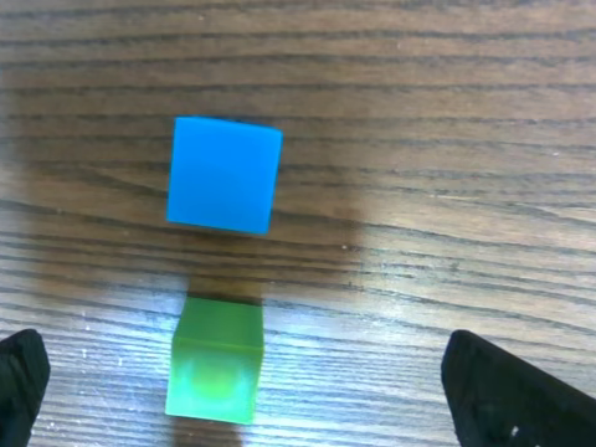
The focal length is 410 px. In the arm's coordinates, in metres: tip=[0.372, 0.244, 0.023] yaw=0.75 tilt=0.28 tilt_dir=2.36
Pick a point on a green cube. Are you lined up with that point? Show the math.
Green cube: pixel (215, 360)
Spot straight below the gripper: (242, 307)
Offset right in the image ≈ -0.007 m
Offset up in the image ≈ -0.010 m
Image right, in the arm's axes = (cos(yaw), sin(yaw)) = (cos(0.75), sin(0.75)) = (0.732, 0.682)
Image up, in the arm's axes = (-sin(yaw), cos(yaw)) = (-0.682, 0.732)
Move = offset right * image right + offset up * image up = -0.007 * (0.732, 0.682) + (-0.010) * (-0.682, 0.732) = (0.002, -0.012) m
Goal = tip + move = (0.372, 0.244) + (0.002, -0.012) = (0.374, 0.232) m
Length of the move = sqrt(0.002^2 + (-0.012)^2) = 0.012 m
Lined up (within 0.02 m)? 0.012 < 0.02, so yes
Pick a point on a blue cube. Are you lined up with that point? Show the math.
Blue cube: pixel (225, 174)
Spot straight below the gripper: (242, 307)
Offset right in the image ≈ -0.004 m
Offset up in the image ≈ 0.042 m
Image right, in the arm's axes = (cos(yaw), sin(yaw)) = (cos(0.75), sin(0.75)) = (0.732, 0.682)
Image up, in the arm's axes = (-sin(yaw), cos(yaw)) = (-0.682, 0.732)
Move = offset right * image right + offset up * image up = -0.004 * (0.732, 0.682) + 0.042 * (-0.682, 0.732) = (-0.032, 0.028) m
Goal = tip + move = (0.372, 0.244) + (-0.032, 0.028) = (0.340, 0.272) m
Length of the move = sqrt((-0.032)^2 + 0.028^2) = 0.043 m
Lined up (within 0.02 m)? 0.043 >= 0.02, so no
